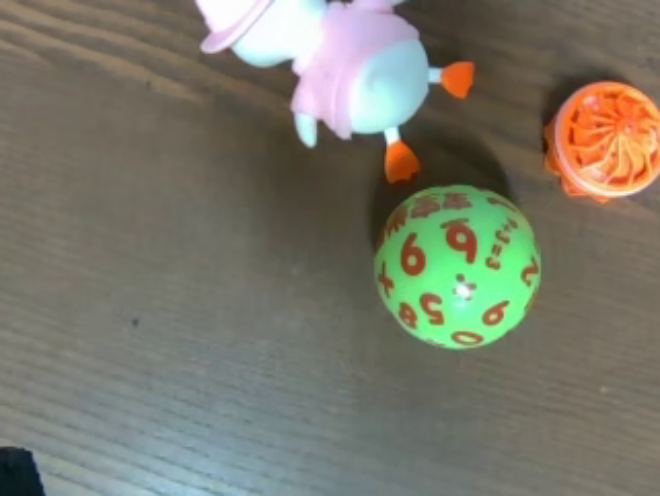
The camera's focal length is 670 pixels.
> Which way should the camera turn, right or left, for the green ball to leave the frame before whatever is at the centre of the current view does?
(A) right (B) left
B
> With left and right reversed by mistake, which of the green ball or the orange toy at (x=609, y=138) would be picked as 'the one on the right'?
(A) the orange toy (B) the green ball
B
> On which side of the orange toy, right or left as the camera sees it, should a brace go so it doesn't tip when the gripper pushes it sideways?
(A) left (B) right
B
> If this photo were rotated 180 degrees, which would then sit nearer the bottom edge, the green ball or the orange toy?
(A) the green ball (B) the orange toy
B
